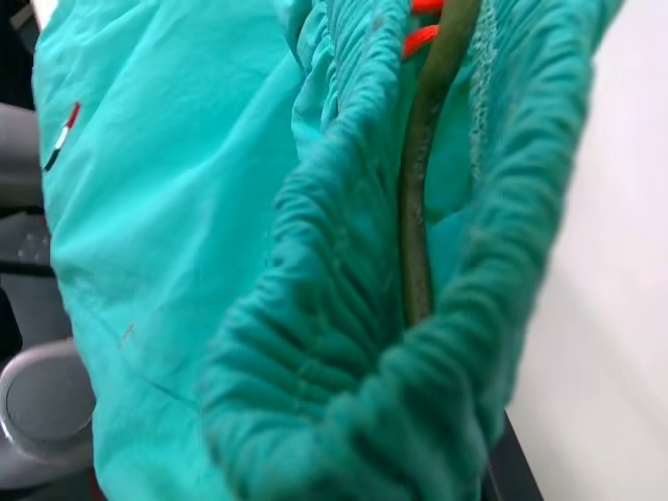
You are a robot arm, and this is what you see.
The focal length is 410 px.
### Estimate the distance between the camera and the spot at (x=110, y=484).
12.1 cm.

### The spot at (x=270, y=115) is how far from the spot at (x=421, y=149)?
7.2 cm.

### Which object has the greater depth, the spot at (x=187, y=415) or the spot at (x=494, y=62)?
The spot at (x=187, y=415).

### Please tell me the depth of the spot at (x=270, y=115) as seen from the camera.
14.4 cm.

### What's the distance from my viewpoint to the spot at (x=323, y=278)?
7.6 cm.

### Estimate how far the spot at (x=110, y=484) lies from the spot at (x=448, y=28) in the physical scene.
15.2 cm.

